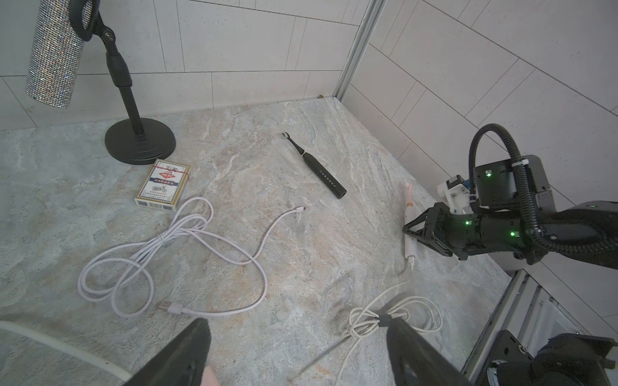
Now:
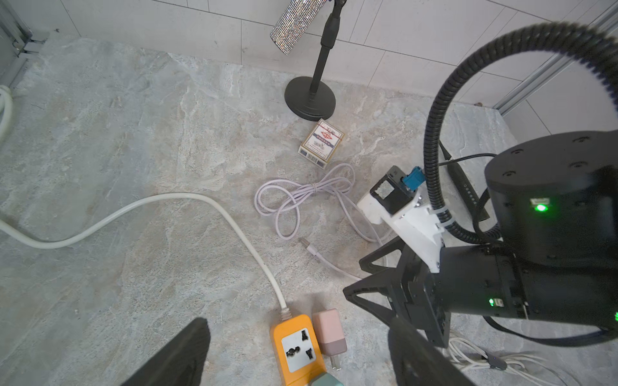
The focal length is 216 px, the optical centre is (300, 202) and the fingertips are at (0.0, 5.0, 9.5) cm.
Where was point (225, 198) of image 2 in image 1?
[33, 306]
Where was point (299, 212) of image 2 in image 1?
[150, 274]
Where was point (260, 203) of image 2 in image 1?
[88, 290]
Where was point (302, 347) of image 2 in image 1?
out of view
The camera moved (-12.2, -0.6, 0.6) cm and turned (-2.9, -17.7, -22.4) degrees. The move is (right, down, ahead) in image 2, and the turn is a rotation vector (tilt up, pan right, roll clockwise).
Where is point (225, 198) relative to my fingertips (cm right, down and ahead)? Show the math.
Match in image 1: (33, 306)
Lens distortion: small
With the camera's turn undone = (33, 306) rotated by (2.9, 17.7, 22.4) degrees = (148, 199)
Shift in x = 148 - 225 = -77 px
Pixels from centre = 148 - 300 = -152 px
Depth = (focal length * move right - pixels from centre * move ahead) / shift = (216 * (-12.2) - (-152) * 0.6) / (-77) = (-2635.2 - (-91.2)) / (-77) = -2544 / (-77) = 33.0 cm
Right of the camera = (x - centre x) * depth / focal length = (225 - 300) * 33.0 / 216 = -11.5 cm
Down from the camera = (y - centre y) * depth / focal length = (198 - 202) * 33.0 / 216 = -0.6 cm
Offset = (right, down, depth) - fingertips = (-11.5, -0.6, 33.0) - (0.0, 5.0, 9.5) = (-11.5, -5.6, 23.5) cm
Is that point where the fingertips would close? no
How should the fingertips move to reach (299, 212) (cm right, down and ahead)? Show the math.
Match in image 1: (150, 274)
Lens distortion: small
With the camera's turn undone = (150, 274) rotated by (2.9, 17.7, 22.4) degrees = (222, 212)
Shift in x = 222 - 299 = -77 px
Pixels from centre = 222 - 300 = -78 px
Depth = (focal length * move right - pixels from centre * move ahead) / shift = (216 * (-12.2) - (-78) * 0.6) / (-77) = (-2635.2 - (-46.8)) / (-77) = -2588.4 / (-77) = 33.6 cm
Right of the camera = (x - centre x) * depth / focal length = (299 - 300) * 33.6 / 216 = -0.2 cm
Down from the camera = (y - centre y) * depth / focal length = (212 - 202) * 33.6 / 216 = 1.6 cm
Offset = (right, down, depth) - fingertips = (-0.2, 1.6, 33.6) - (0.0, 5.0, 9.5) = (-0.2, -3.4, 24.1) cm
Is that point where the fingertips would close? no
